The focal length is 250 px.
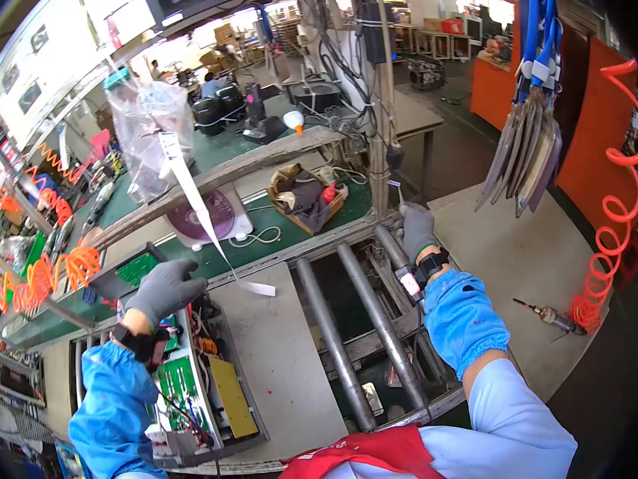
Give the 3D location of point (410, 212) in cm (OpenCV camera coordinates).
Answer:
(17.8, -5.1, 45.1)

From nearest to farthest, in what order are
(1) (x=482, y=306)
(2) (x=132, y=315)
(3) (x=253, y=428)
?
(2) (x=132, y=315), (1) (x=482, y=306), (3) (x=253, y=428)

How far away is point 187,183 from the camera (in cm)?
41.3

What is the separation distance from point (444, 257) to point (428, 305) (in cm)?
9.0

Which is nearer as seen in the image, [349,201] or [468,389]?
[468,389]

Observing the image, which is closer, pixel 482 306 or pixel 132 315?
pixel 132 315

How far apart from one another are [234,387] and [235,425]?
0.137 meters

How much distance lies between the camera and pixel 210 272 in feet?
2.760

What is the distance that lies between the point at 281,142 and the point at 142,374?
530 mm

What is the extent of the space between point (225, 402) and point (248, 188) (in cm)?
98.8

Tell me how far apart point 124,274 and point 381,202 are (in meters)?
0.786

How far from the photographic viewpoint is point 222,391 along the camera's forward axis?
46.6 cm

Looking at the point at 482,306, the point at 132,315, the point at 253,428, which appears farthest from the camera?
the point at 253,428

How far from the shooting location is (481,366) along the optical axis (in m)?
0.240

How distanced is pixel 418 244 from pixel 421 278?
0.196ft

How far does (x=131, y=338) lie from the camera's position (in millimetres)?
211

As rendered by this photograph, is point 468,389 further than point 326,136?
No

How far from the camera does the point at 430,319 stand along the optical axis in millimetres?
330

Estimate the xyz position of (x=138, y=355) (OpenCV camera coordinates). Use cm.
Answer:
(-21.8, 14.5, 21.4)

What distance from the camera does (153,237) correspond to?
40.09 inches

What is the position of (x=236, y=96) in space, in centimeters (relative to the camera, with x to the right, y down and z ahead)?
(-23.5, -41.2, 59.0)

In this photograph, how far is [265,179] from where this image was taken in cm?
112.8

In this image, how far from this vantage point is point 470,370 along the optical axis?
0.256m
